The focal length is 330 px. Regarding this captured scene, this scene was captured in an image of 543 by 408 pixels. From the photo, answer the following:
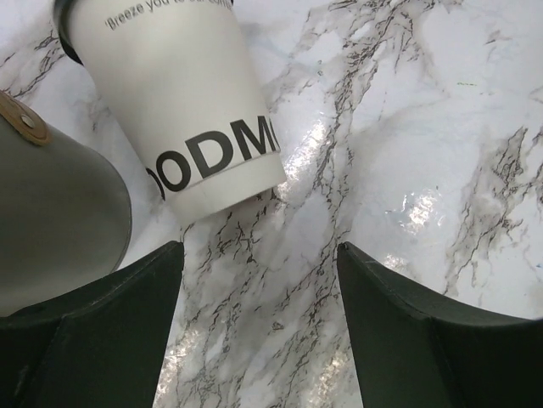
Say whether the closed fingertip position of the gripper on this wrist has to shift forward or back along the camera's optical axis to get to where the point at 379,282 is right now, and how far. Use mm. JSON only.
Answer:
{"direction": "back", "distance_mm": 52}

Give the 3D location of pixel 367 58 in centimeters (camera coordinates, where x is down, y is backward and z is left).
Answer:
(-10.2, -22.5, -6.4)

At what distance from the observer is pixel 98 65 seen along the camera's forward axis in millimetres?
142

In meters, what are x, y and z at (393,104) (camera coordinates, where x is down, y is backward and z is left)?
(-0.069, -0.221, -0.080)

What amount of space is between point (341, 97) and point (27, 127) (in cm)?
17.4

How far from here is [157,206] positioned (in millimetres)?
207

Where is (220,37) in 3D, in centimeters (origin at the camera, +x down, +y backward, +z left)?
(-7.5, -14.6, 2.4)

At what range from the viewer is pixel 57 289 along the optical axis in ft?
0.522

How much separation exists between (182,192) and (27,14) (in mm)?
188

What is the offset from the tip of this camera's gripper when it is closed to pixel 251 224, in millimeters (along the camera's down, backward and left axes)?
(-8, -58, 7)

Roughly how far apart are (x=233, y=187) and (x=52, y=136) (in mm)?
82

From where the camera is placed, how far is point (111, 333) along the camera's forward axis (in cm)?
8.5

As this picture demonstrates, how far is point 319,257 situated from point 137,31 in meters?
0.151

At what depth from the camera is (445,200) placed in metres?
0.213

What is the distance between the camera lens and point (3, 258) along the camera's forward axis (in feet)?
0.368

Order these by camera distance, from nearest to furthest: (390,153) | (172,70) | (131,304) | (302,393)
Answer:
(131,304), (172,70), (302,393), (390,153)

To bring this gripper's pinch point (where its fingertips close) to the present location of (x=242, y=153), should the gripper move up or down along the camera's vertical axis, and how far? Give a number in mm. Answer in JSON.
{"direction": "up", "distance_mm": 43}

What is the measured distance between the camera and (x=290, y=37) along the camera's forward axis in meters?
0.225

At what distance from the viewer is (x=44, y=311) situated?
75mm

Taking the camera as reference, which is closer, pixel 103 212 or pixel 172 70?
pixel 172 70

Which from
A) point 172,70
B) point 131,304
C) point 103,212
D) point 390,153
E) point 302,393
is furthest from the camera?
point 390,153

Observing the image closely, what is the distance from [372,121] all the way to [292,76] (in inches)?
2.40

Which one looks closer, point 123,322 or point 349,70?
point 123,322

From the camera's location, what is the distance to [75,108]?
0.214 metres

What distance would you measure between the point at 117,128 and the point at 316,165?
131 millimetres

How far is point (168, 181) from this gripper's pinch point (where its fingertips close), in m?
0.052

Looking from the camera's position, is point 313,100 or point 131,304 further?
point 313,100
